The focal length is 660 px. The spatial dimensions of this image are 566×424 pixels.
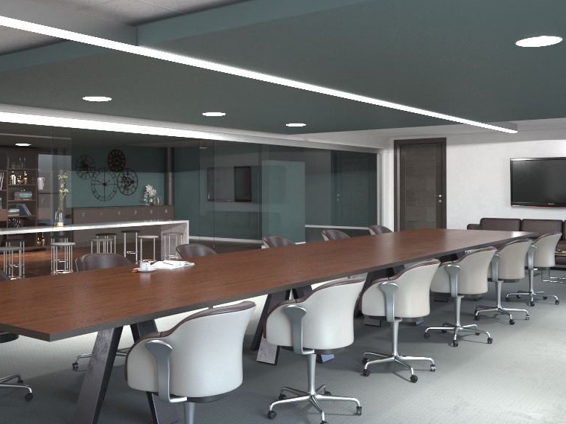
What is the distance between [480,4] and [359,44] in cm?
89

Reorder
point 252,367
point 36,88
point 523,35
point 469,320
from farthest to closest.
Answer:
1. point 469,320
2. point 36,88
3. point 252,367
4. point 523,35

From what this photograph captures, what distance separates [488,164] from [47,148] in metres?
7.94

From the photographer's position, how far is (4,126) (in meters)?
6.20

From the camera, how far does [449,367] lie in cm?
465

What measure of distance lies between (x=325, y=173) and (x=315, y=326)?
7.77 metres

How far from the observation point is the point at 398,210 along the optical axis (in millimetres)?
12797

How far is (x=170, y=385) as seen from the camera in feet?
8.81

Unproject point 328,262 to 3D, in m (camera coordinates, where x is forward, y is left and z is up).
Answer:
(4.73, -0.32, -0.36)

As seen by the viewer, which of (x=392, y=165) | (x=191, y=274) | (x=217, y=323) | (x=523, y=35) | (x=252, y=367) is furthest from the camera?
(x=392, y=165)

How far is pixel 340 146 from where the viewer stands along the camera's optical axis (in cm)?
1145

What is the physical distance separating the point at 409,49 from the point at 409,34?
383 mm

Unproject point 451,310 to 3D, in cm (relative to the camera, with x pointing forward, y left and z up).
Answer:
(676, -168, -98)

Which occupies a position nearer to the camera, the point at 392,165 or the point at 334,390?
the point at 334,390

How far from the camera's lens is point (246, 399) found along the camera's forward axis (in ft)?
12.8

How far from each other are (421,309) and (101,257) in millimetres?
2270

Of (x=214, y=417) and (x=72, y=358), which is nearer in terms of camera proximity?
(x=214, y=417)

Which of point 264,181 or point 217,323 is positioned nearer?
point 217,323

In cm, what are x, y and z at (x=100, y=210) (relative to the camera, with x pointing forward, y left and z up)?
(1400, 391, 2)

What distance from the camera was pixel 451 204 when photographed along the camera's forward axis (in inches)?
480

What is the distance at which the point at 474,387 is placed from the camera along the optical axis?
13.7ft

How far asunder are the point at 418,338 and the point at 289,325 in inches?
90.5

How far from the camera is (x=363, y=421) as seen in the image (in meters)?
3.57
